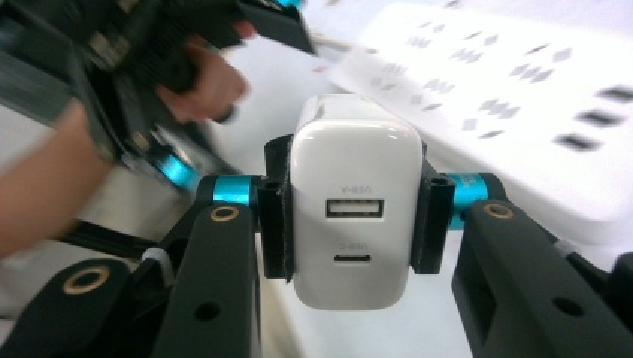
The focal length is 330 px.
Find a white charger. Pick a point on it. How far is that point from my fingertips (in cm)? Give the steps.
Where the fingertips would meet: at (341, 197), depth ≈ 11.2 cm
White charger: at (357, 152), depth ≈ 8.0 cm
Forward = object depth - fingertip depth = 8.0 - 11.2 = -3.2 cm
Right of the fingertips ≈ 0.1 cm
Down from the fingertips ≈ -1.3 cm
Total distance = √(forward² + right² + down²) = √((-3.2)² + 0.1² + (-1.3)²) = 3.5 cm
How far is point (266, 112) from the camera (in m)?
0.364
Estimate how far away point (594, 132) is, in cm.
14.2
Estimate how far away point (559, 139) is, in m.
0.149
